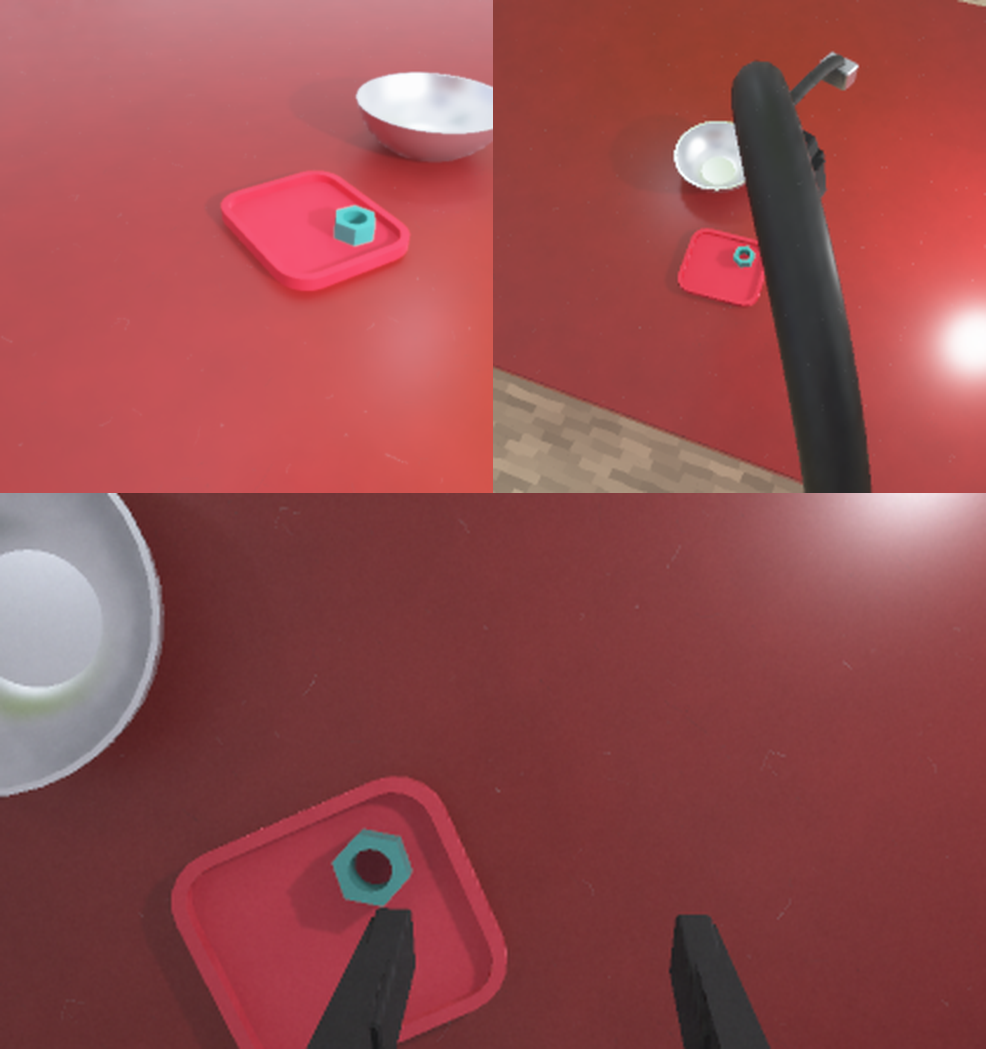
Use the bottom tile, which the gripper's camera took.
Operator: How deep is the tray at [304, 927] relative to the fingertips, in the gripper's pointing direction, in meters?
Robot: Roughly 0.204 m ahead of the tips.
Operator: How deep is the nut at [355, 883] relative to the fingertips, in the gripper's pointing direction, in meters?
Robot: Roughly 0.203 m ahead of the tips.
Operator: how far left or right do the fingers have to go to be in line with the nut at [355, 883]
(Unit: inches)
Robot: Roughly 3.7 in left for the nut at [355, 883].
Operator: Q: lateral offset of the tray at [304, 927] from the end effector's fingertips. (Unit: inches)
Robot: 4.8 in left or so.
